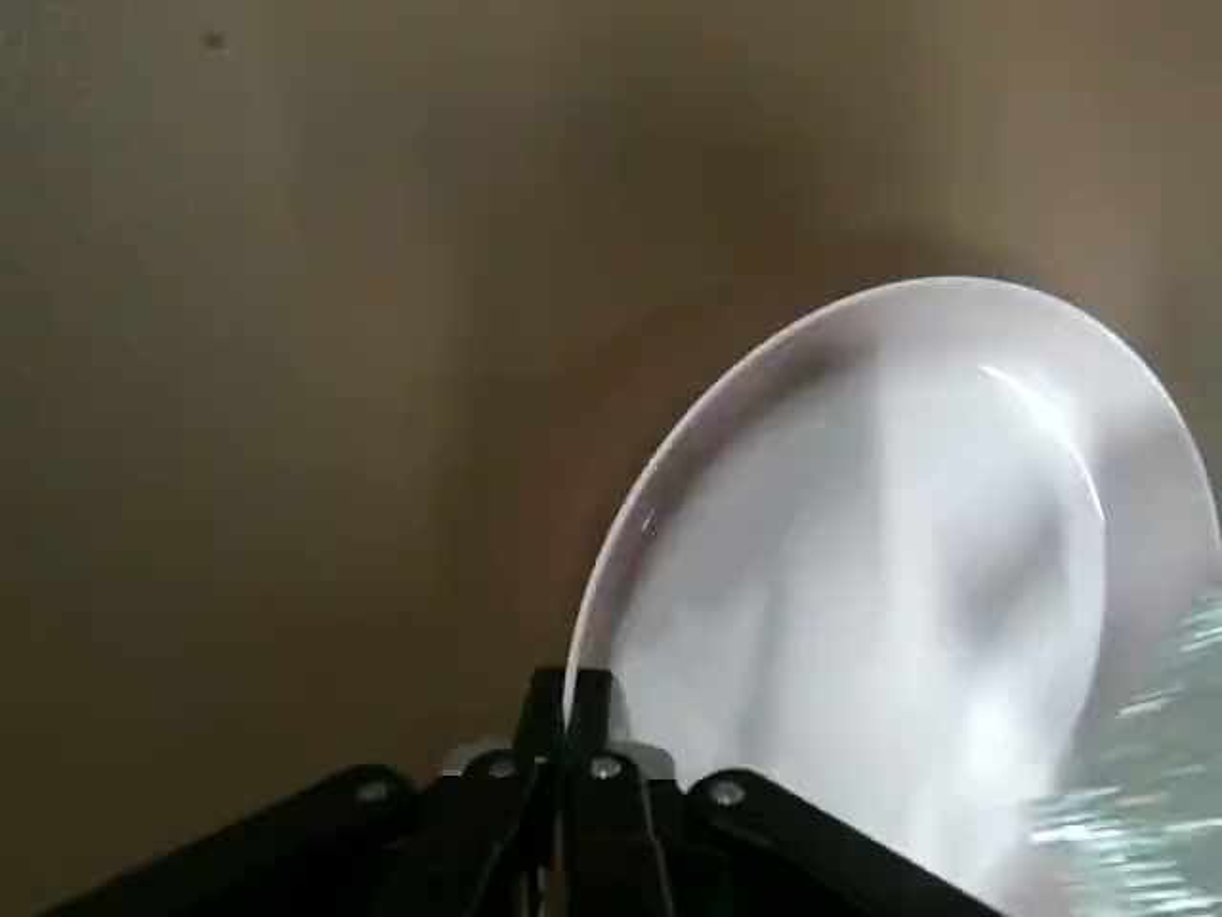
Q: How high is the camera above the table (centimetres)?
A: around 15 centimeters
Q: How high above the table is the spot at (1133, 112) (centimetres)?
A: around 0 centimeters
